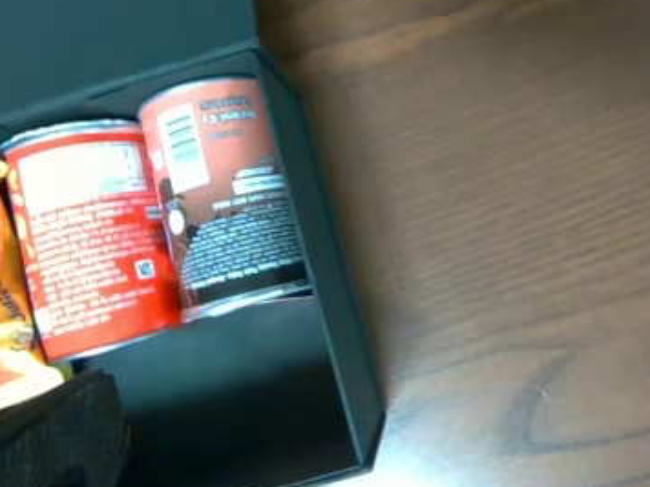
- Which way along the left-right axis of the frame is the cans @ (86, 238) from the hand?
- Left
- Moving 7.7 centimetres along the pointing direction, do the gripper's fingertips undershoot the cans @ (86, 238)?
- Yes
